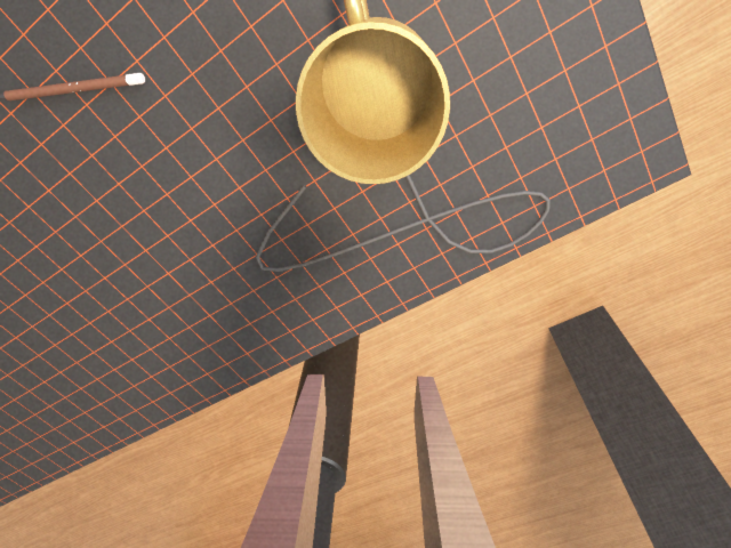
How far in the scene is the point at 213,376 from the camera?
0.528m

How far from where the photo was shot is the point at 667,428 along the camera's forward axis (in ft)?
3.650

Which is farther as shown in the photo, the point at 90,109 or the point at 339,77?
the point at 90,109

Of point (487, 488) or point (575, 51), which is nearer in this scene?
point (575, 51)

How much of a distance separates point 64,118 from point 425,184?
312mm

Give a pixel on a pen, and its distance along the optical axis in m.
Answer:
[73, 87], 0.360 m

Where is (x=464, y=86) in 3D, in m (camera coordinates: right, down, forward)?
(0.077, -0.147, 0.353)

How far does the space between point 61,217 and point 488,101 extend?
1.322ft

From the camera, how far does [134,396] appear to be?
1.814 ft

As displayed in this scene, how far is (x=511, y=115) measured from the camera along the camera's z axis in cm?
36.3

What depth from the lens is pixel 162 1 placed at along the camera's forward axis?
1.093 ft

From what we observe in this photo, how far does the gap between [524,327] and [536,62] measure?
1.372m

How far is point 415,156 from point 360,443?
185.2 centimetres

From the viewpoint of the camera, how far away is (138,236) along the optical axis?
437mm

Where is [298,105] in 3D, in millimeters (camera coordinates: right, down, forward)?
(-40, -101, 269)

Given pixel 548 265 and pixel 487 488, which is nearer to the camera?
pixel 548 265

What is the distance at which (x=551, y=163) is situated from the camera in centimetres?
38.1

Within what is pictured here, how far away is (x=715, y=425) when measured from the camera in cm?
179.9

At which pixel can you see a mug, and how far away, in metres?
(372,99), 0.358 metres
